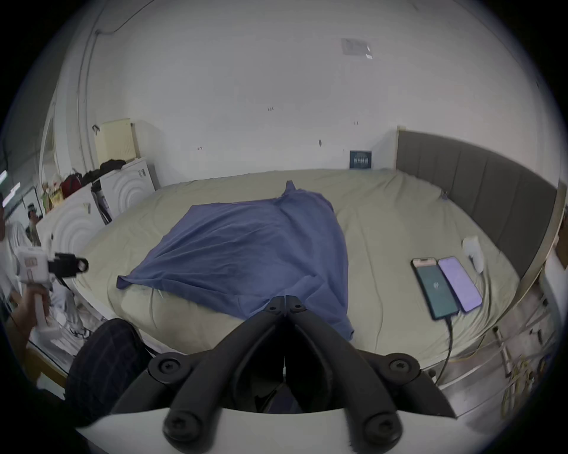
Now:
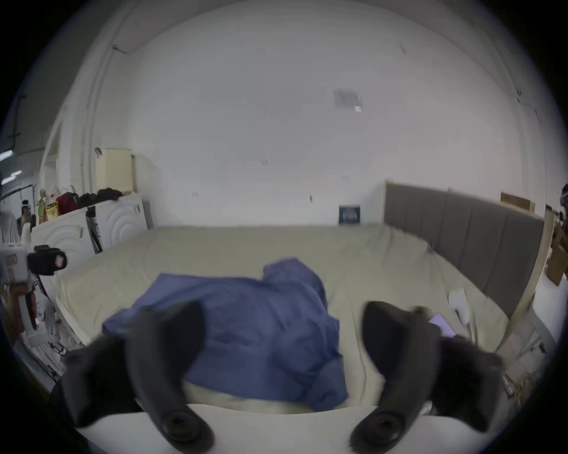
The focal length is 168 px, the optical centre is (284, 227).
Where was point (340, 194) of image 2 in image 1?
[350, 140]
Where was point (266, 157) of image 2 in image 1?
[270, 104]
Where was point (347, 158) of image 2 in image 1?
[356, 102]
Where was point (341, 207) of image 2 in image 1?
[351, 152]
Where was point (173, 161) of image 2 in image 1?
[174, 119]
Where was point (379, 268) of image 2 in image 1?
[392, 208]
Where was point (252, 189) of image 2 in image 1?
[259, 136]
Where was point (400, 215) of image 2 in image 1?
[412, 162]
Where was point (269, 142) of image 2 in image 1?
[273, 88]
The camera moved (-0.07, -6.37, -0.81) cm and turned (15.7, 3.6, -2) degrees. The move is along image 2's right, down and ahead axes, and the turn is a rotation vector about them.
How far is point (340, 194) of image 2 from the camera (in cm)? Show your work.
Same point in image 1: (350, 140)
Lens distortion: too large to triangulate
Depth ≈ 126.5 cm
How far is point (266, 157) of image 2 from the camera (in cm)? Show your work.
Same point in image 1: (270, 104)
Lens distortion: too large to triangulate
Depth ≈ 122.4 cm
